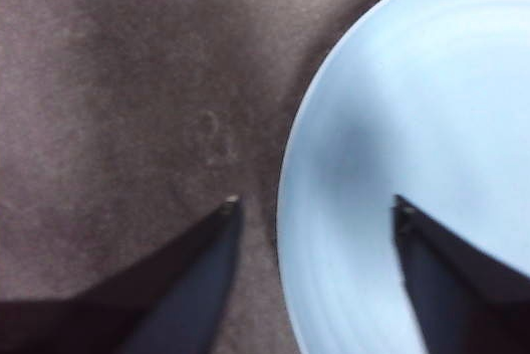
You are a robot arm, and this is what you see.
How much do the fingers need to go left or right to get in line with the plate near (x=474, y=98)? right by 7.0 cm
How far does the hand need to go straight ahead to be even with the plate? 8.0 cm
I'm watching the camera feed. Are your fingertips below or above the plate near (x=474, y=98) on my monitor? below
